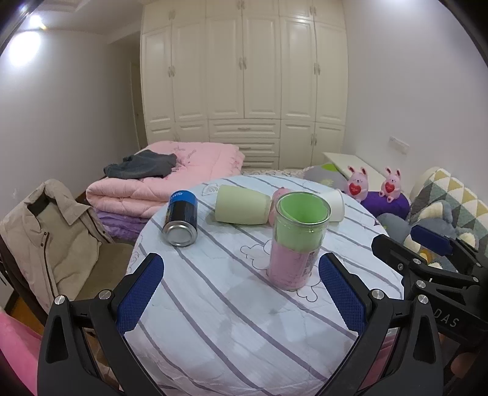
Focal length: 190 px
**What gripper opening do I need for the pale green cup seen at (241, 204)? Tell me briefly.**
Best guess: 0.073 meters.

**How long is the pale green cup seen at (241, 204) physically? Tell me briefly.**
Around 0.104 meters, longest side.

**Who's closer to the camera, the striped round table seen at (213, 304) or the pale green cup seen at (241, 204)? Answer in a sentence.**
The closer one is the striped round table.

